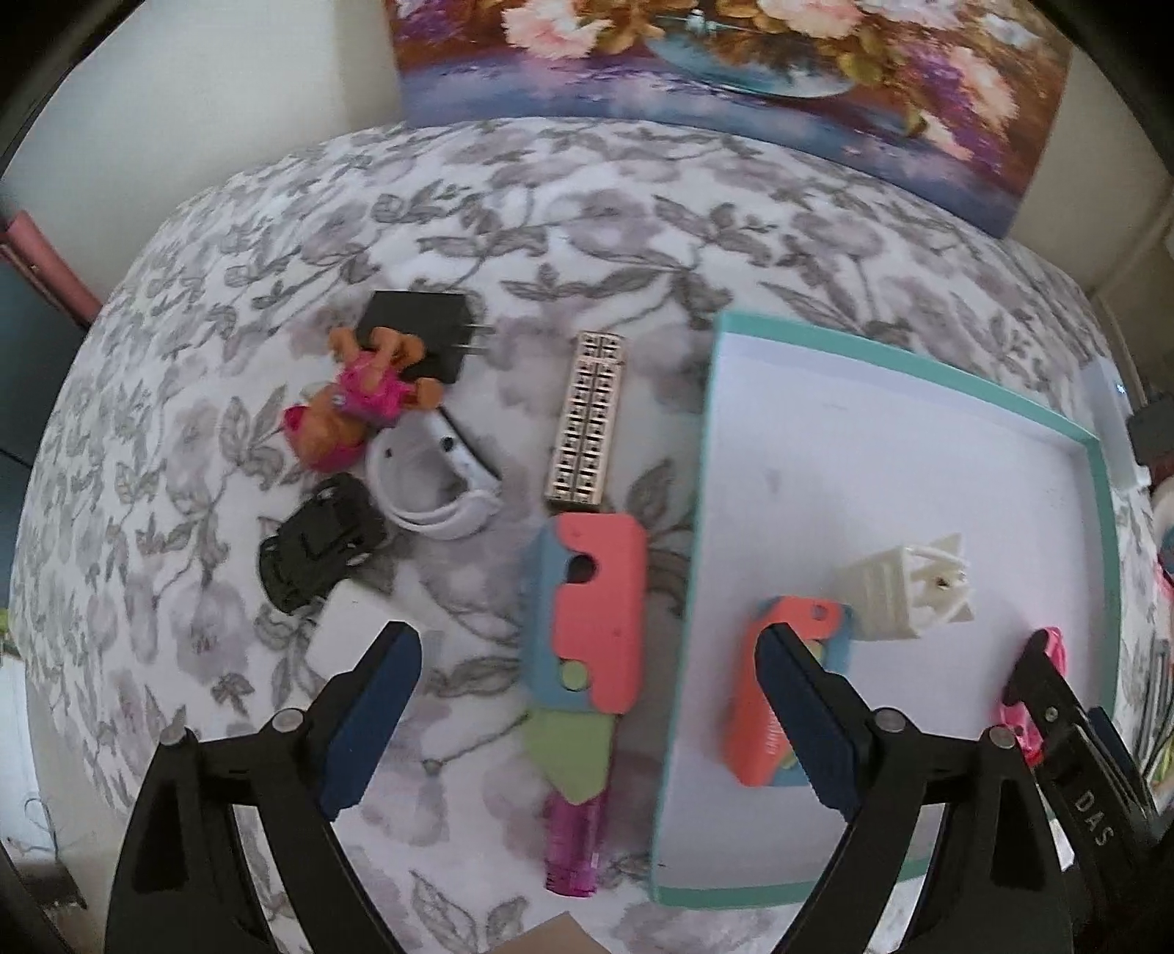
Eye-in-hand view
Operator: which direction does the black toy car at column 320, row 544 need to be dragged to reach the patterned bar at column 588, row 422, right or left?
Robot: right
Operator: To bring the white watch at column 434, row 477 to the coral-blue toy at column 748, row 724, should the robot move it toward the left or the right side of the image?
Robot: right
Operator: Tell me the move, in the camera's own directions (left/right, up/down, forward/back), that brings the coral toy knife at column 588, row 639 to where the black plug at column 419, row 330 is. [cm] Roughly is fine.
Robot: left 8 / up 12 / forward 4
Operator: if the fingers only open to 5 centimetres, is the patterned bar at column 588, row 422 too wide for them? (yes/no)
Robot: No
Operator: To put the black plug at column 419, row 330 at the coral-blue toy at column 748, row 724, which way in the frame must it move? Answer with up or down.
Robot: down
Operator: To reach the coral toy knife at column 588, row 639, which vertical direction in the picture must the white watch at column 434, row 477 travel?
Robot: down
